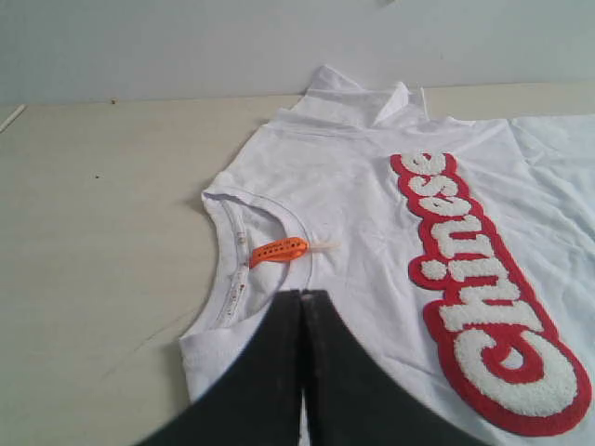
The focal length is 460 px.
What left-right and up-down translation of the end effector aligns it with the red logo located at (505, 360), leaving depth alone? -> 132mm to the right, 125mm down
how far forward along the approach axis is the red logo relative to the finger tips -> 139mm
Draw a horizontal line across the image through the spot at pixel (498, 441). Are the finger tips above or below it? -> above
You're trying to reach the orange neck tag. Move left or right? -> left
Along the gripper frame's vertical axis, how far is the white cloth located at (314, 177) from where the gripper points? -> 73mm down
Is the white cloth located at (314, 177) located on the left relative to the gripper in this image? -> no
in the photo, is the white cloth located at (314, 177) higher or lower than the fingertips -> higher
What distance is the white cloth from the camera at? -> 484mm
